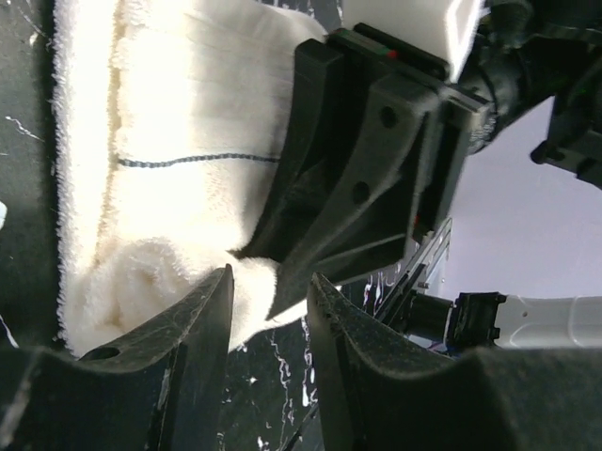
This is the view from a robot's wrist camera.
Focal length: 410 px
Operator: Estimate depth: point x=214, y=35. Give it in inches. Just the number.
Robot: 6.7
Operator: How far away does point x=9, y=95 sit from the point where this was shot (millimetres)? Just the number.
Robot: 119
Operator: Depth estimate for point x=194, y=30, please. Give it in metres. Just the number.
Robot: 0.160
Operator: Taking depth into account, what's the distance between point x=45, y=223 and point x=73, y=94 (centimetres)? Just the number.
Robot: 4.5
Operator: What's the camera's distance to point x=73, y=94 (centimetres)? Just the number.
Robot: 13.1
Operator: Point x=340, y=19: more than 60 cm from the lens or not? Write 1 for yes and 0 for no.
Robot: 0
